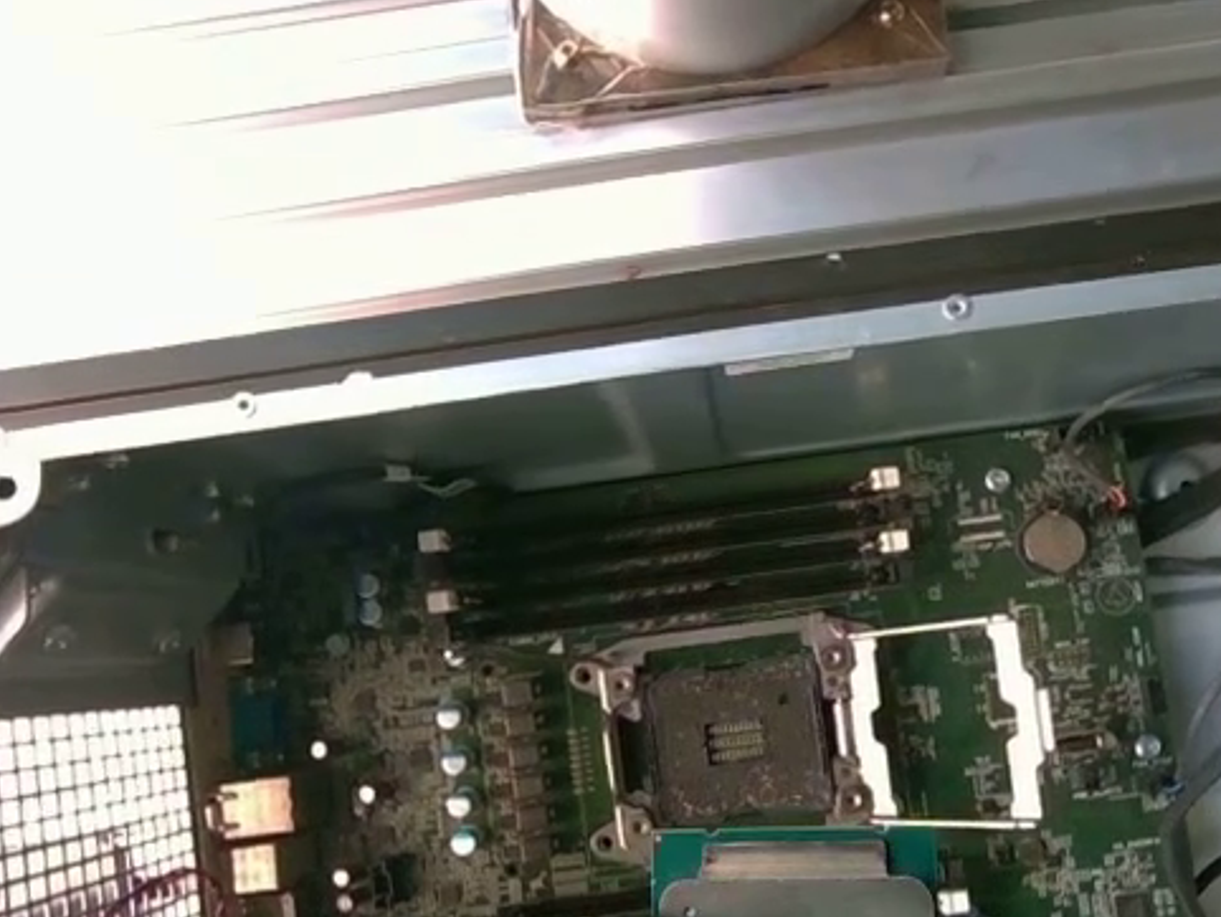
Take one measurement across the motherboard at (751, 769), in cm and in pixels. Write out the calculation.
True size: about 29.9 cm
Edge pixels: (224, 817), (1163, 732)
Size in pixels = sqrt((1163 - 224)^2 + (817 - 732)^2) = 943 px
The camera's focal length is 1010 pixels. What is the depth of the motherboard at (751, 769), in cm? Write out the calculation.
Distance = focal length * true size / size in pixels = 1010 * 29.9 / 943 = 32.0 cm
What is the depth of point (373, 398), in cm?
19.3
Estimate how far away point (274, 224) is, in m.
0.377
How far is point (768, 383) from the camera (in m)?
0.250
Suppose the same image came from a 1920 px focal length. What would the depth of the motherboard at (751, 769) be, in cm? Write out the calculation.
Distance = focal length * true size / size in pixels = 1920 * 29.9 / 943 = 60.9 cm
